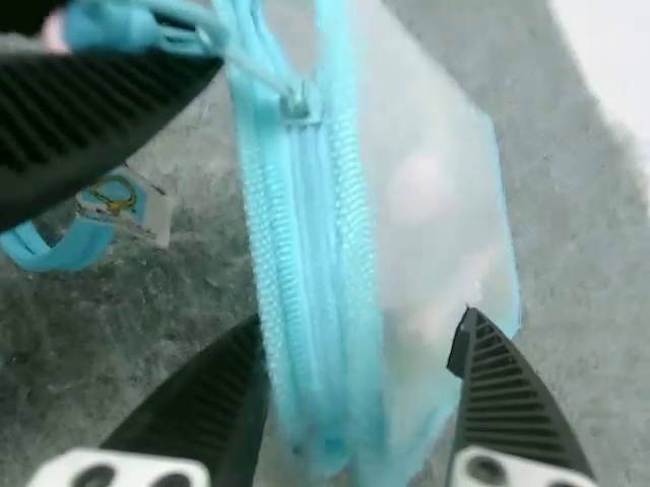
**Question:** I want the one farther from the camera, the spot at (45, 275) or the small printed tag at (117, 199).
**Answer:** the spot at (45, 275)

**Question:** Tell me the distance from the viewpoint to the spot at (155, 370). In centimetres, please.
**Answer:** ~18.1 cm

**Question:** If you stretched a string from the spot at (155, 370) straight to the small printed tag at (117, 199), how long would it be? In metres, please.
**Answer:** ~0.084 m

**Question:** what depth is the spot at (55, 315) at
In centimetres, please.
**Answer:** ~17.0 cm

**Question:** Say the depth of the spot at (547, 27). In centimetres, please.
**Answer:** ~35.7 cm

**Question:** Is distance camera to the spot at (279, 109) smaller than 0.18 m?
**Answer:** yes

